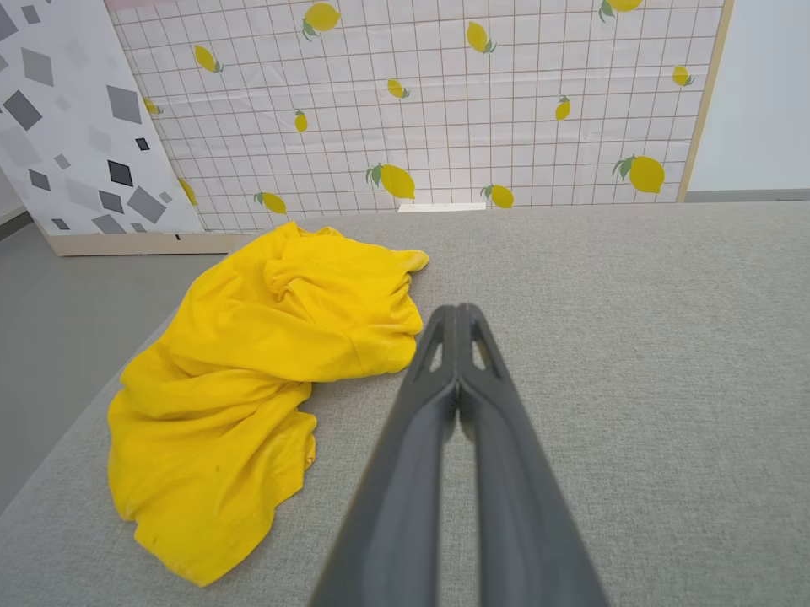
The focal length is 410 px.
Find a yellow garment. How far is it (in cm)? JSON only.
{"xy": [203, 456], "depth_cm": 22.6}
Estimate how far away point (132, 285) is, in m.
1.079
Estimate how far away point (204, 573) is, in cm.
19.2
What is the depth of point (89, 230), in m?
1.143
